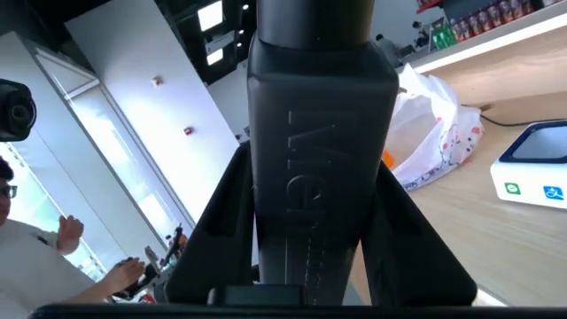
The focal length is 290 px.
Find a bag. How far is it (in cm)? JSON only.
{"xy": [436, 131], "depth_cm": 57.0}
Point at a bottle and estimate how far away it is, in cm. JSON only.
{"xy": [323, 76], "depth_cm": 6.3}
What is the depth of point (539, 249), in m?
0.322
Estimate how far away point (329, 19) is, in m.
0.065
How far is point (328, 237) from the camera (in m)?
0.094
